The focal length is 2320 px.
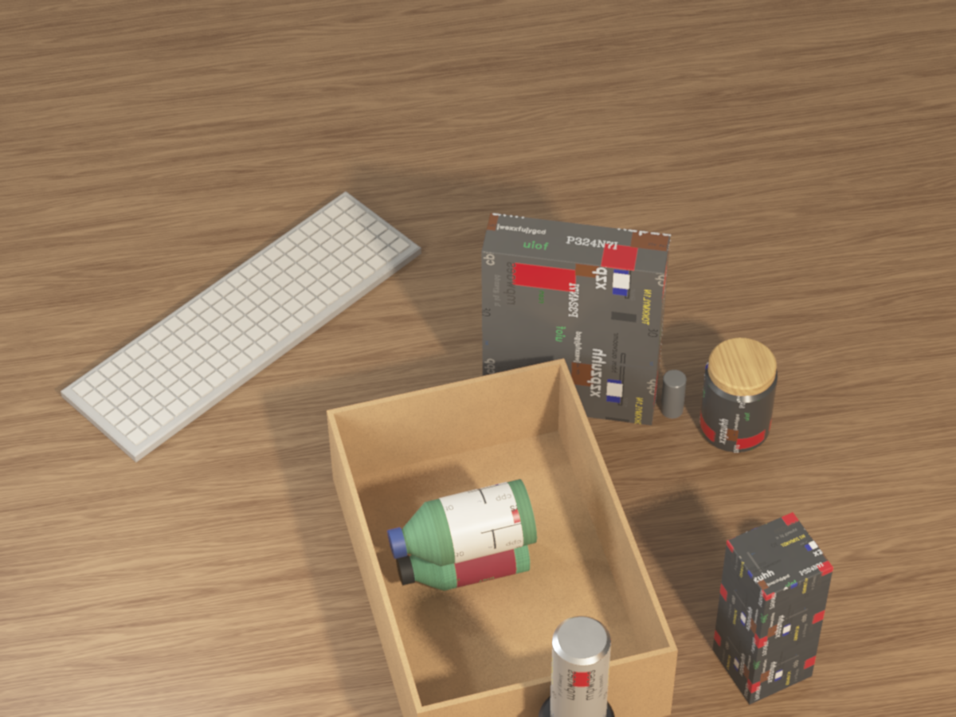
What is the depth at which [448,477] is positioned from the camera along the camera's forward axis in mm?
2522

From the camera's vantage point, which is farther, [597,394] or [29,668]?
[597,394]

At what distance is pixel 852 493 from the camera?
2.508m

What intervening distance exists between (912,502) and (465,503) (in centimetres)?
50.6

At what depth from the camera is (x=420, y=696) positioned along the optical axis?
7.700 ft

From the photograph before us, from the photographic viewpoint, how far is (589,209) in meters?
2.779

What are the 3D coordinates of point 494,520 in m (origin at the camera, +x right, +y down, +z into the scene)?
(0.016, 0.163, 2.336)

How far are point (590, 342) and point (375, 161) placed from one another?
0.487 m

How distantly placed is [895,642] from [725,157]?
27.95 inches

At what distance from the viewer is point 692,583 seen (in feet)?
7.991

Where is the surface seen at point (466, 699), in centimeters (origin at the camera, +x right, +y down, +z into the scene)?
(-1.1, 32.5, 220.9)

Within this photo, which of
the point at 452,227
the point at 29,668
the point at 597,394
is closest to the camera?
the point at 29,668

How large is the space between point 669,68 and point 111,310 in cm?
77.7

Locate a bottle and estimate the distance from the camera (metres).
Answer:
(468, 525), 2.332 metres

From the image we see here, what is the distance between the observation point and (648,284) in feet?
7.839

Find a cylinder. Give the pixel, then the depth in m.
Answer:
(673, 393), 2.541 m

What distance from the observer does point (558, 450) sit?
254.5 centimetres

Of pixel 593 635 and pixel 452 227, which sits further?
pixel 452 227

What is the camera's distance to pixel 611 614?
2408mm
